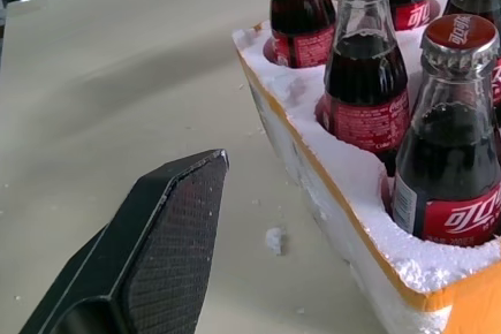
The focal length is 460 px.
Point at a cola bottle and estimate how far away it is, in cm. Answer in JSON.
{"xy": [449, 171], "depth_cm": 19.2}
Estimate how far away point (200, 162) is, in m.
0.089
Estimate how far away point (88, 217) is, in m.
0.362
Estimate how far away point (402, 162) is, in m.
0.210
